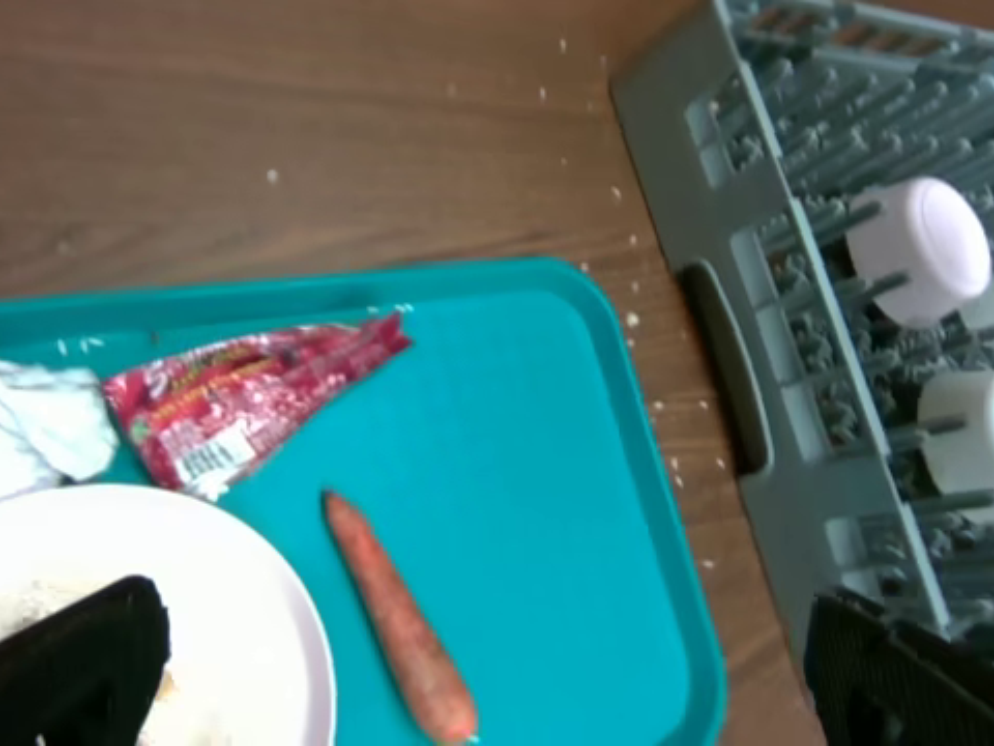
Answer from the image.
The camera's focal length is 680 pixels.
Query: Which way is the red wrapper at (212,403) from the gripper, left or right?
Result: left
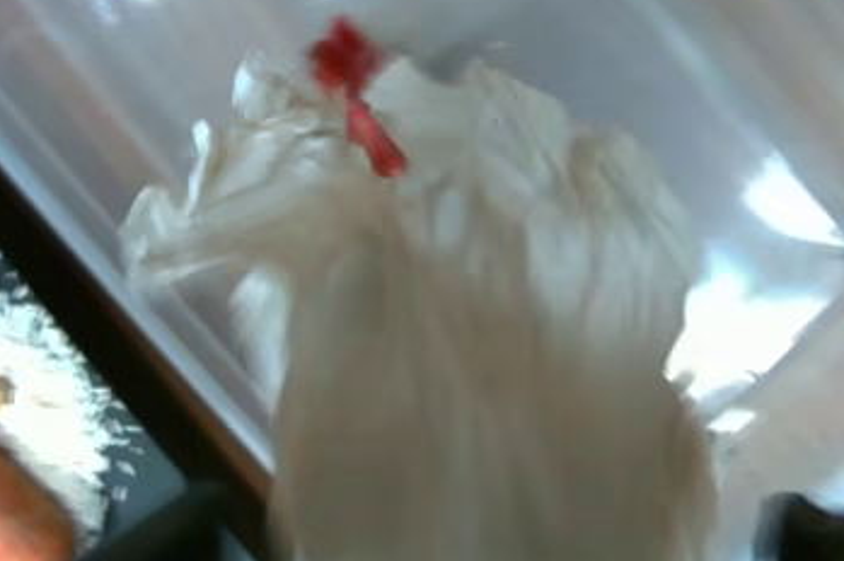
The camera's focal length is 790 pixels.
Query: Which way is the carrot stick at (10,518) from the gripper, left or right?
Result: left
